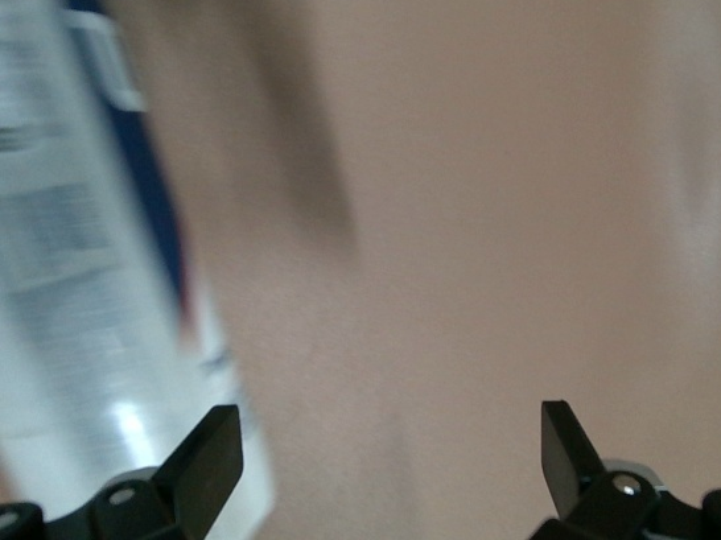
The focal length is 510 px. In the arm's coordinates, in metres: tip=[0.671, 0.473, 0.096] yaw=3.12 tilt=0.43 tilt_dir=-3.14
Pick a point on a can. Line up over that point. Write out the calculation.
Can: pixel (79, 235)
Spot straight below the gripper: (320, 329)
Error right in the picture ≈ -0.086 m
Error up in the picture ≈ 0.059 m
Picture right, in the arm's axes = (cos(yaw), sin(yaw)) = (cos(3.12), sin(3.12)) = (-1.000, 0.022)
Picture up, in the arm's axes = (-sin(yaw), cos(yaw)) = (-0.022, -1.000)
Move = error right · picture right + error up · picture up = -0.086 · (-1.000, 0.022) + 0.059 · (-0.022, -1.000) = (0.085, -0.061) m
Goal = tip + move = (0.671, 0.473) + (0.085, -0.061) = (0.756, 0.412) m
Distance to move = √(0.085² + (-0.061)²) = 0.105 m
Lined up already (within 0.02 m)? 0.105 ≥ 0.02, so no
